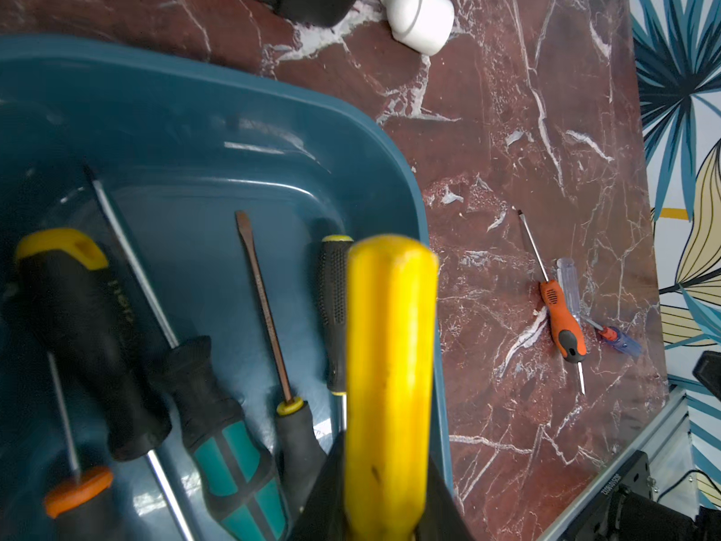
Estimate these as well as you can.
sensor-to-storage box at (179, 117) distance	11.6 cm
depth of the spot at (260, 312)	16.4 cm
measured depth of the spot at (33, 177)	11.3 cm
